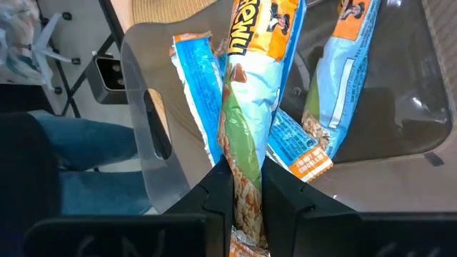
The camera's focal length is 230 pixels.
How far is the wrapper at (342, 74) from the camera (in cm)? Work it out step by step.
Real size ≈ 3.1 cm
Edges: (317, 66), (364, 81)
Size in the image = √((364 - 317)² + (81 - 66)²) = 49 px
Distance = focal length × real size / size in the image = 230 × 3.1 / 49 = 14.6 cm
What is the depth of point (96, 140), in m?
0.704
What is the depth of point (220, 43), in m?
0.200
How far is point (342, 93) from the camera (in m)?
0.143
